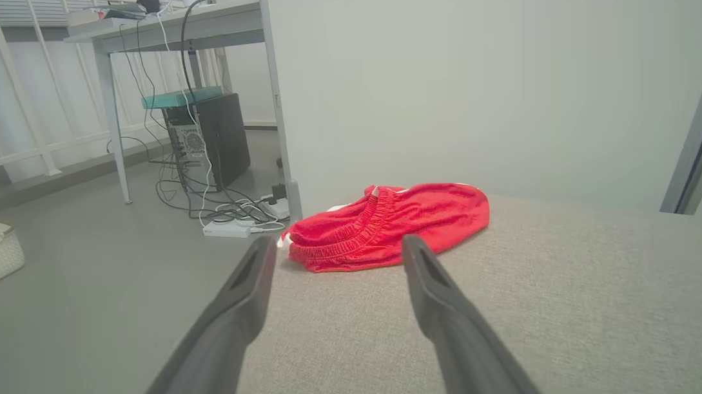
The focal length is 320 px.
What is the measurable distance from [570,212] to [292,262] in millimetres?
379

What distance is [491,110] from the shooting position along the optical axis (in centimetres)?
75.3

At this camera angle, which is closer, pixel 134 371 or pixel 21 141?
pixel 134 371

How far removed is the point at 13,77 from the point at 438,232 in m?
2.499

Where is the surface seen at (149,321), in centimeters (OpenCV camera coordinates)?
(-55.5, 34.4, 82.9)

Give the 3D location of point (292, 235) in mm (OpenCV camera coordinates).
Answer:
(-67, 45, 363)

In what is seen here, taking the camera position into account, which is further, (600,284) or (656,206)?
(656,206)

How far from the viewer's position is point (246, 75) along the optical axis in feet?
10.619

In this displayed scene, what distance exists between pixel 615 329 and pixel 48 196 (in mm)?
2662

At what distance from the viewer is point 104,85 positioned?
1414mm

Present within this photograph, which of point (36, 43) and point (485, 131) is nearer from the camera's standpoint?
point (485, 131)

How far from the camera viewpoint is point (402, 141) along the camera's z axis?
2.834ft

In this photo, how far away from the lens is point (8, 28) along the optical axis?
1.689m

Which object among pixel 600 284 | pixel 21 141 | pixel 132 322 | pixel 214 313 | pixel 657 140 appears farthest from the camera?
pixel 21 141

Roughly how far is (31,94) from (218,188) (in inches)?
53.40

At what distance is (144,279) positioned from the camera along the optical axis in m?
1.015

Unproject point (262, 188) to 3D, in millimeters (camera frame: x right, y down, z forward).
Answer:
(-483, -43, 1737)

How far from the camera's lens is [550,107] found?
70.4 centimetres

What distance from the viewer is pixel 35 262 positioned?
1158mm

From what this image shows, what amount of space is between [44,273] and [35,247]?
30.8 cm

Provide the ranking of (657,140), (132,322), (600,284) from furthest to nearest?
(132,322) > (657,140) > (600,284)

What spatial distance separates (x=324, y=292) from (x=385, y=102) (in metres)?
0.638

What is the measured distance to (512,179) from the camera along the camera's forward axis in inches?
30.94
